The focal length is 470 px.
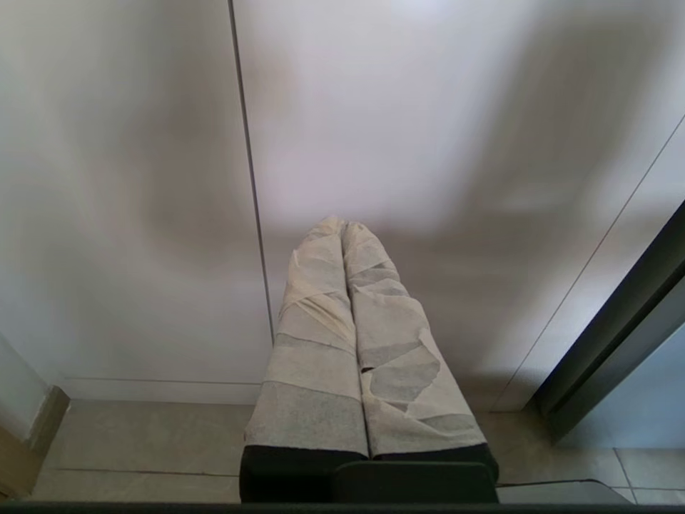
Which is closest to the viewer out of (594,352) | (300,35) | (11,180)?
(300,35)

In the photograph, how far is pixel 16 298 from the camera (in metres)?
0.715

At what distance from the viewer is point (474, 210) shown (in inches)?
23.65

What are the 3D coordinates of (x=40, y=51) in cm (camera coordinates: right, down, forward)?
(-28.4, -19.4, 41.7)

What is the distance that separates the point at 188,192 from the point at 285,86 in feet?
0.612

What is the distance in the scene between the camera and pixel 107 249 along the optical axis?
631 millimetres

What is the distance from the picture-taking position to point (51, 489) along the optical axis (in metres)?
0.909

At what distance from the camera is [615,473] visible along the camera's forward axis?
1022 millimetres

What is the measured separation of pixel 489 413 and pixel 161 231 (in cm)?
85.0

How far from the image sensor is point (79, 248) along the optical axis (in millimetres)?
626

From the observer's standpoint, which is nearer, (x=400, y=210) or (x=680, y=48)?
(x=680, y=48)

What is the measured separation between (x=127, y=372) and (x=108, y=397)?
0.152 meters

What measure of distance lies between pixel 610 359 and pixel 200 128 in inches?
30.57

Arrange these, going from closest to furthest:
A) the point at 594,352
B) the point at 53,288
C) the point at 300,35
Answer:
the point at 300,35 → the point at 53,288 → the point at 594,352

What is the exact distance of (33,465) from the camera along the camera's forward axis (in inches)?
35.95

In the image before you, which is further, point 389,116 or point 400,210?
point 400,210

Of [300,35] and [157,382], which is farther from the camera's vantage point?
[157,382]

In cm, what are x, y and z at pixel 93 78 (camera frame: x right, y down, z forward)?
(-24.5, -17.6, 44.1)

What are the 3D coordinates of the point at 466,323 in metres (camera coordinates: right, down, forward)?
(0.206, 0.111, 0.807)

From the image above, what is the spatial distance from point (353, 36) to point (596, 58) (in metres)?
0.229

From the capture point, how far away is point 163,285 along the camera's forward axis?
0.693 m

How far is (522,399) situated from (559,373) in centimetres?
10.7

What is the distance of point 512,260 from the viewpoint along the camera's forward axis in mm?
683
